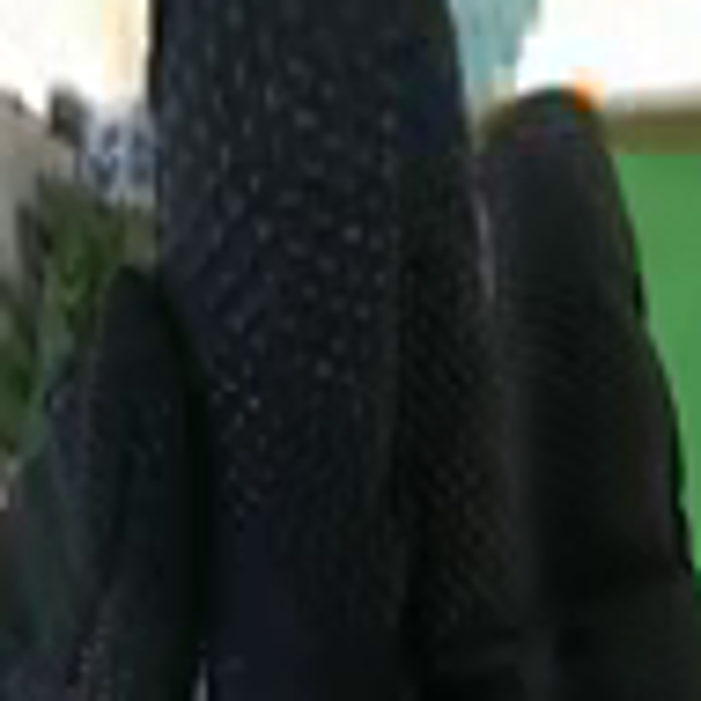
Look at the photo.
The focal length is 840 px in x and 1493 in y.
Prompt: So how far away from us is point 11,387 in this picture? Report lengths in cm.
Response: 294.1 cm from the camera.

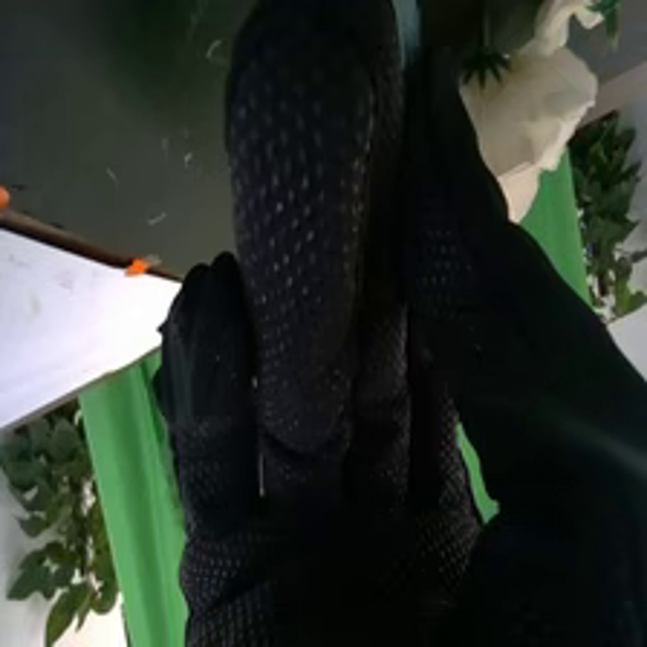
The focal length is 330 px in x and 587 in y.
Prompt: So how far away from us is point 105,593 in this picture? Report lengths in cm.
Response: 260.5 cm from the camera.

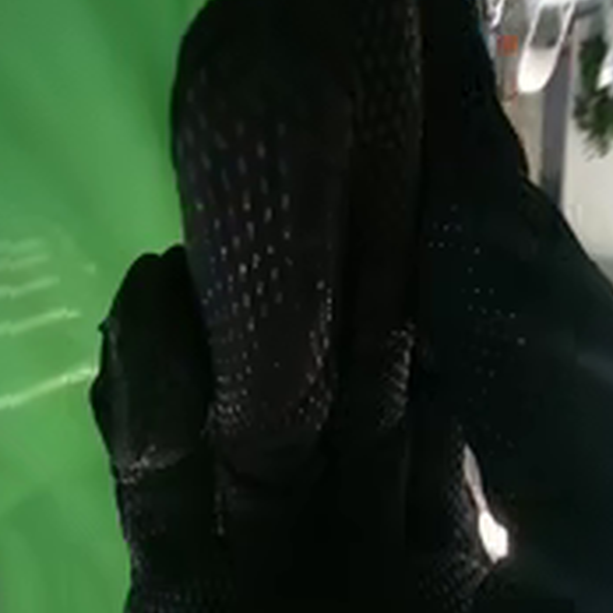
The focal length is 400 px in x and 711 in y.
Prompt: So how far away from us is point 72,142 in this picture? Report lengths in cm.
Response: 103.9 cm from the camera.

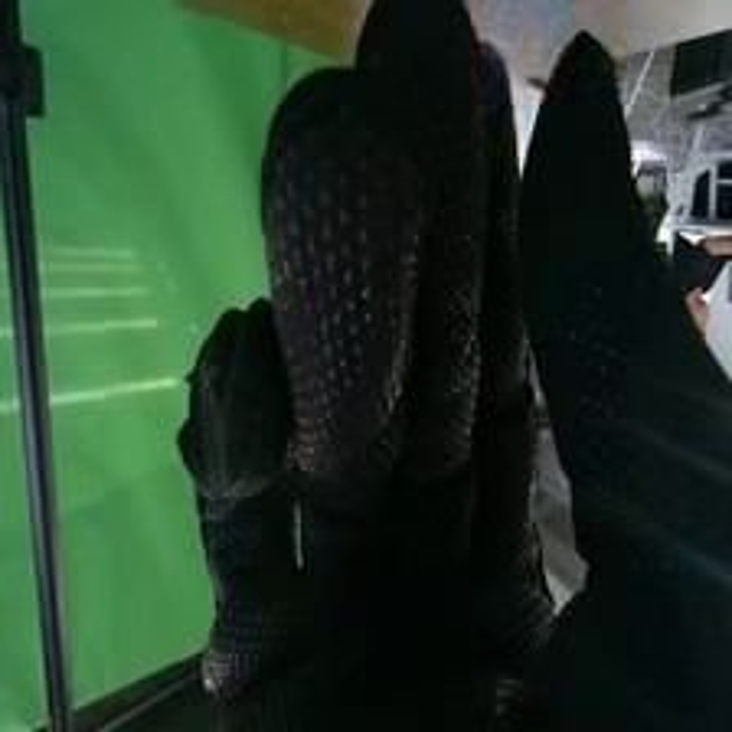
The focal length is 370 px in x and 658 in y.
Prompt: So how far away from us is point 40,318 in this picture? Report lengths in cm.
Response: 33.5 cm from the camera.

